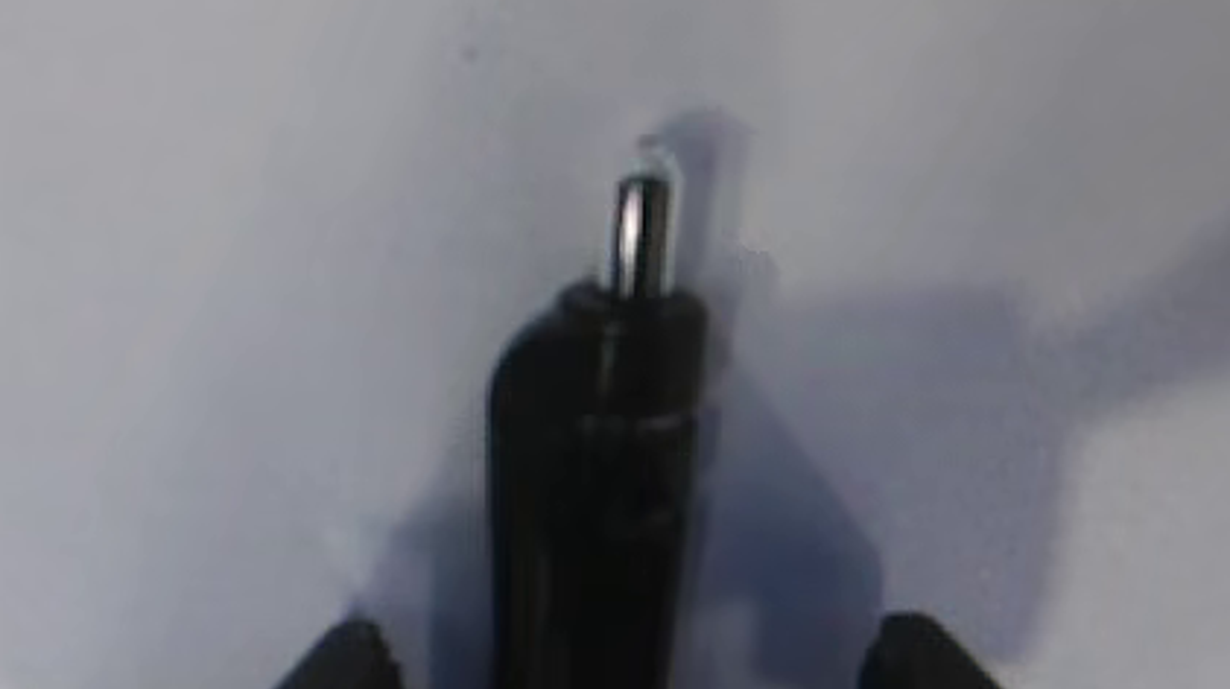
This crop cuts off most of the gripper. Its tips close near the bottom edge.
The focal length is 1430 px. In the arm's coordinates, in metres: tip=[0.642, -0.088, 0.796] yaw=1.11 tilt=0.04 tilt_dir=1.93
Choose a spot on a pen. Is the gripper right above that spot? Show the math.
Pen: at (591, 416)
Spot straight below the gripper: (620, 659)
Error right in the picture ~ -0.002 m
Error up in the picture ~ 0.027 m
Picture right, in the arm's axes = (cos(yaw), sin(yaw)) = (cos(1.11), sin(1.11)) = (0.445, 0.896)
Picture up, in the arm's axes = (-sin(yaw), cos(yaw)) = (-0.896, 0.445)
Move = error right * picture right + error up * picture up = -0.002 * (0.445, 0.896) + 0.027 * (-0.896, 0.445) = (-0.025, 0.010) m
New position = tip + move = (0.642, -0.088) + (-0.025, 0.010) = (0.617, -0.078) m
Distance to move = sqrt((-0.025)**2 + 0.010**2) = 0.027 m
Lined up (within 0.02 m)? 0.027 >= 0.02, so no
